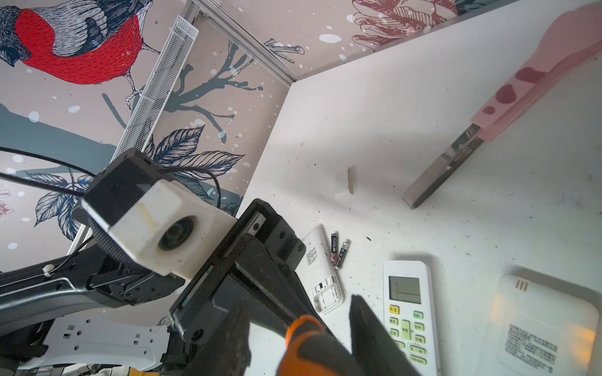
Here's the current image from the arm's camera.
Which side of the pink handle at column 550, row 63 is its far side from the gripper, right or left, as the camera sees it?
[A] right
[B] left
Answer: A
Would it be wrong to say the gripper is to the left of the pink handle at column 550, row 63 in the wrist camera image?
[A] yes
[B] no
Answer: B
